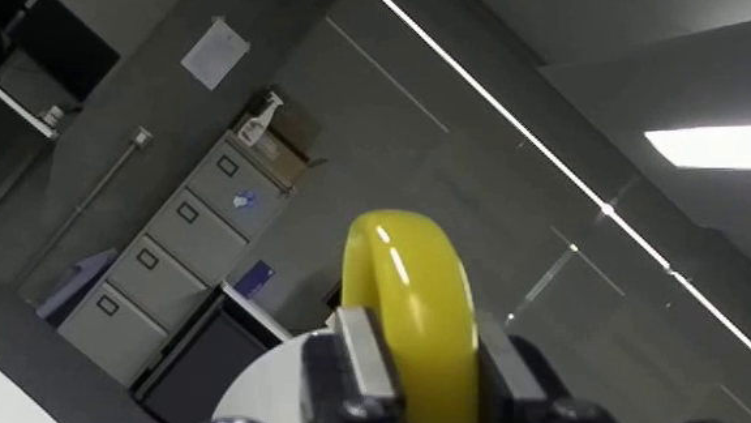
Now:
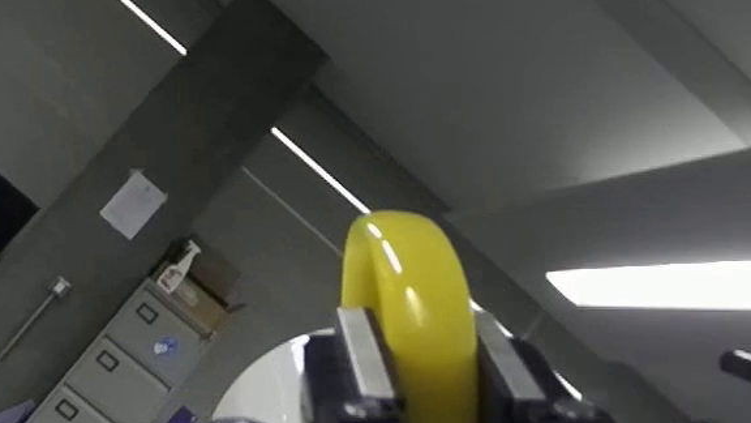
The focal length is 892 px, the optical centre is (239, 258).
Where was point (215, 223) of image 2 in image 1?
[298, 75]
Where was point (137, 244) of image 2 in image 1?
[218, 95]
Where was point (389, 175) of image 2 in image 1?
[481, 23]
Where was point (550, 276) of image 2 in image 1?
[649, 135]
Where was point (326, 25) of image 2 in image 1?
out of view
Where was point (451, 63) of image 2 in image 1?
out of view
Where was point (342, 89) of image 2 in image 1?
out of view
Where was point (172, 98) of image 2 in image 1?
out of view
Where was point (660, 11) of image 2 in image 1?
out of view
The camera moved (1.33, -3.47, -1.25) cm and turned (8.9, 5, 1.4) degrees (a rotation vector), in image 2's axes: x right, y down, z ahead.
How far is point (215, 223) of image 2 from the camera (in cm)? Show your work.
Match in image 1: (298, 75)
Lens distortion: small
Corrected for the turn = (298, 75) rotated by (-8.9, -5, -1.4) degrees = (217, 216)
Shift in y = 216 − 223 = -7 px, too small to triangulate
Estimated depth ≈ 487.7 cm
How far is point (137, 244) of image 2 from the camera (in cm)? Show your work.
Match in image 1: (218, 95)
Lens distortion: small
Corrected for the turn = (218, 95) rotated by (-8.9, -5, -1.4) degrees = (138, 236)
Shift in y = 236 − 244 = -8 px, too small to triangulate
Estimated depth ≈ 453.6 cm
